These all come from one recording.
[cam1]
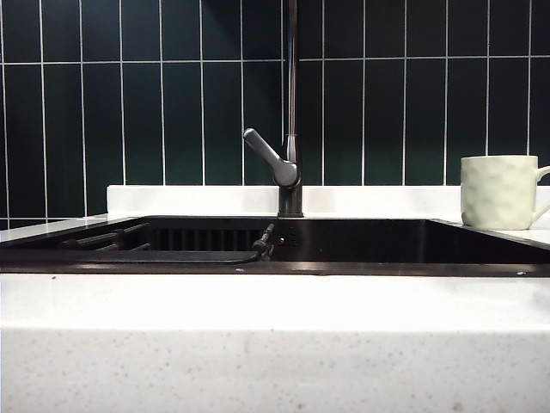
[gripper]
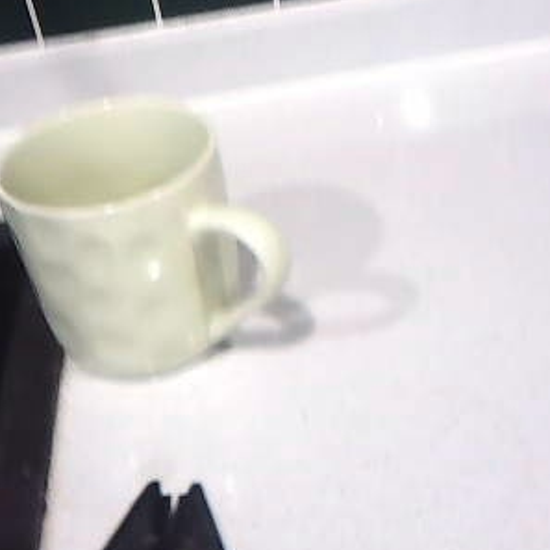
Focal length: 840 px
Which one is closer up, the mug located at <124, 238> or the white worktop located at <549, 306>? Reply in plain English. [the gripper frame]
The mug is nearer the lens.
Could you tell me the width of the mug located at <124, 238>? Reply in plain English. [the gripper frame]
Around 9 cm, I'd say.
